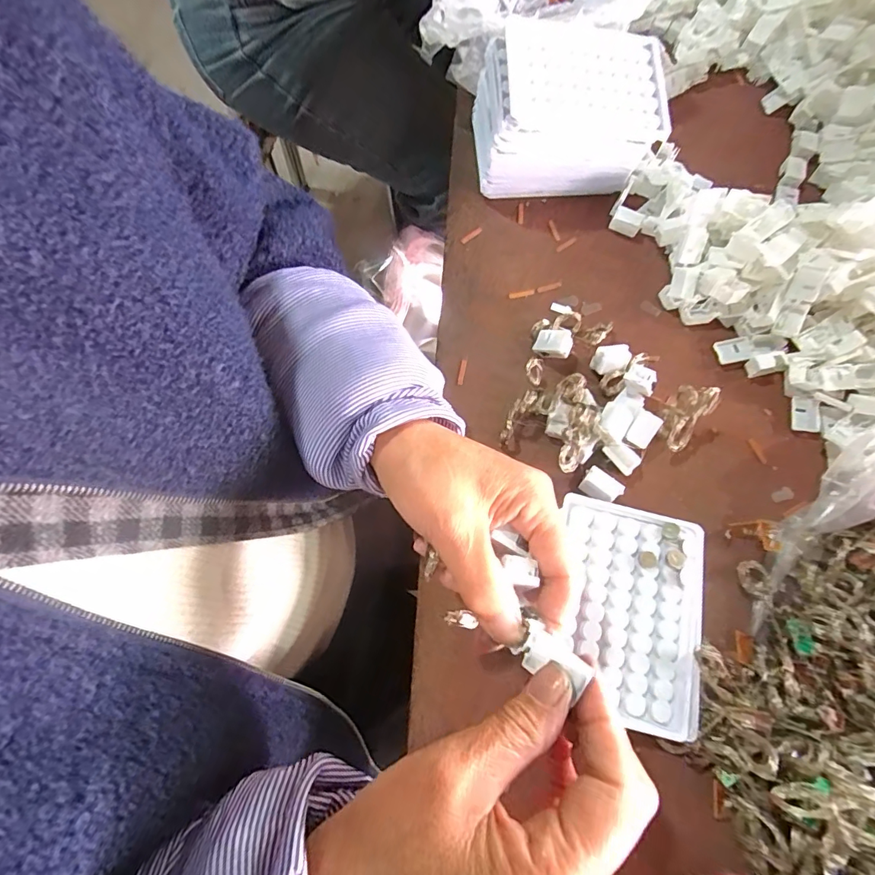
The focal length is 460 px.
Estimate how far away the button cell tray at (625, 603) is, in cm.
29.4
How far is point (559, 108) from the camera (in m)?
0.35
